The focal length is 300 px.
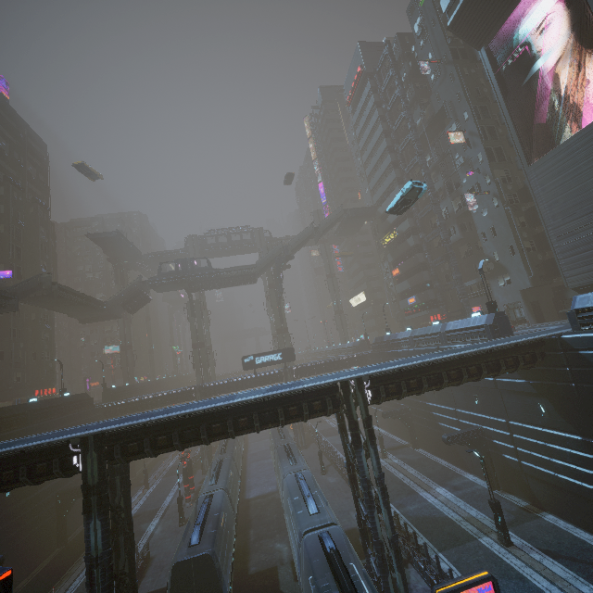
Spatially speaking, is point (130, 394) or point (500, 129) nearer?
point (500, 129)

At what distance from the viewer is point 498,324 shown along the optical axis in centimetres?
2369

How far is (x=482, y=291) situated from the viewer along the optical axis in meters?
40.3

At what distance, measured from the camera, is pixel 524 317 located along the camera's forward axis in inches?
1340

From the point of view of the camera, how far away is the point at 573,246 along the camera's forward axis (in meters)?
26.5

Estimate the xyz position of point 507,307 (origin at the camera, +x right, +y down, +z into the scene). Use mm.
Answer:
(25438, 1286, 35781)

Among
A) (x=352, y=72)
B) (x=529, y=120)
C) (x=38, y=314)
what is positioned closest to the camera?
(x=529, y=120)

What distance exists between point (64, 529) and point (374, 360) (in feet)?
133

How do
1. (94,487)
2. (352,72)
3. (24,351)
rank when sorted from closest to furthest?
(94,487) < (24,351) < (352,72)

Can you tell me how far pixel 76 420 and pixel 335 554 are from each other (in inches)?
1394

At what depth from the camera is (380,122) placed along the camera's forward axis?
170 ft

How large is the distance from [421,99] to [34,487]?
67464 mm

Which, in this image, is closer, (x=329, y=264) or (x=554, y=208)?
(x=554, y=208)

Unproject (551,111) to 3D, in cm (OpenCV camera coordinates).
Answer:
(3336, -2416, 3875)

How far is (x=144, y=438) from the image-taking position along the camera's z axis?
15133mm

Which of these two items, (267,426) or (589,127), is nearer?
(267,426)

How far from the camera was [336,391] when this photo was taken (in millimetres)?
16266

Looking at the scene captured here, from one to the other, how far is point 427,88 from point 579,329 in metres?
45.6

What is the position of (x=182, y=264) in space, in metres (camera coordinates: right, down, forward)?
(-19.57, -5.47, 50.72)

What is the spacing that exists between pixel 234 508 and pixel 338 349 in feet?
137

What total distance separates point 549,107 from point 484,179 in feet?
49.3

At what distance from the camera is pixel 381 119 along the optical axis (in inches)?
2042

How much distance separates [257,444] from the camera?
55.7 metres
